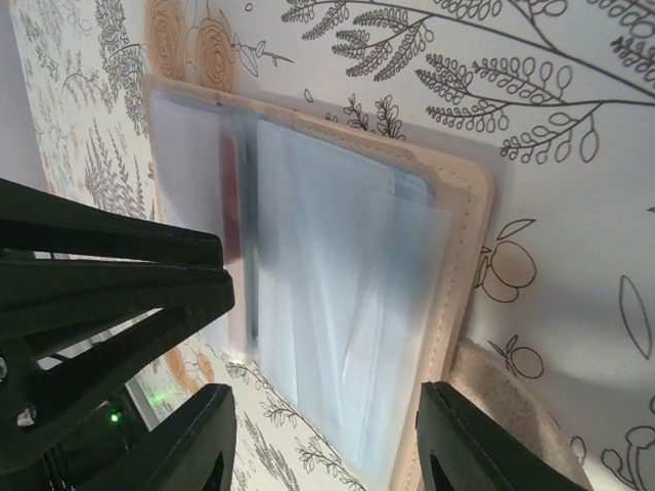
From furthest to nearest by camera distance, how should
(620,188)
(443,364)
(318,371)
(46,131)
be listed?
(46,131) > (318,371) > (443,364) > (620,188)

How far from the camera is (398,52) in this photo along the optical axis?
0.093 metres

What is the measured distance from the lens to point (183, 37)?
16.3cm

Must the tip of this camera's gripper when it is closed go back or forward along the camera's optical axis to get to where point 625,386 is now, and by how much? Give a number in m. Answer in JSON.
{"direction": "back", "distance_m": 0.020}

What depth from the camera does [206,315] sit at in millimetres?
135

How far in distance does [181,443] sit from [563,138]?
0.078 m

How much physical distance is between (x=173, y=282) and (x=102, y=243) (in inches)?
1.02

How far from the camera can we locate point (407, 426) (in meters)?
0.120

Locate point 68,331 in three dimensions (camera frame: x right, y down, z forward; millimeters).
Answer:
(-87, 29, 144)

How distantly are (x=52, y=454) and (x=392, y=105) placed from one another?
44.6cm

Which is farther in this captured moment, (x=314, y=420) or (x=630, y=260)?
(x=314, y=420)

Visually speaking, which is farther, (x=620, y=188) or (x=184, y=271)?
(x=184, y=271)

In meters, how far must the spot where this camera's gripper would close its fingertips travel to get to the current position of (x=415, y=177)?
0.053

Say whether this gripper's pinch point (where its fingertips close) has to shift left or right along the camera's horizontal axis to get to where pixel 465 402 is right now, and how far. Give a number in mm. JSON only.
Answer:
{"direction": "right", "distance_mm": 24}

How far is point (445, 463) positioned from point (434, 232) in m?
0.046

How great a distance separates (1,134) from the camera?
0.497m

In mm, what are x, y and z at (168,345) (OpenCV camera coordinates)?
(-49, 31, 134)

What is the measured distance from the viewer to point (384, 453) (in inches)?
5.18

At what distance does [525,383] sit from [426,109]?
6.0 cm

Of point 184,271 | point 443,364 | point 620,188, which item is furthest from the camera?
point 184,271

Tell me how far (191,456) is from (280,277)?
8.2 cm

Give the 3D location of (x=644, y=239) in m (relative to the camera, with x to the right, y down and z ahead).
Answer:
(0.049, -0.001, 0.067)

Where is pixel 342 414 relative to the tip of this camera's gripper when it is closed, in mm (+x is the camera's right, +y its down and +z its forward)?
(4, 20, 48)

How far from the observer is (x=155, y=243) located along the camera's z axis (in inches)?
5.28

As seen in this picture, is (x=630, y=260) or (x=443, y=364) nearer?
(x=630, y=260)

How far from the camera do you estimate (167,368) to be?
12.02 inches

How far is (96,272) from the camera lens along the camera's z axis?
0.111 m
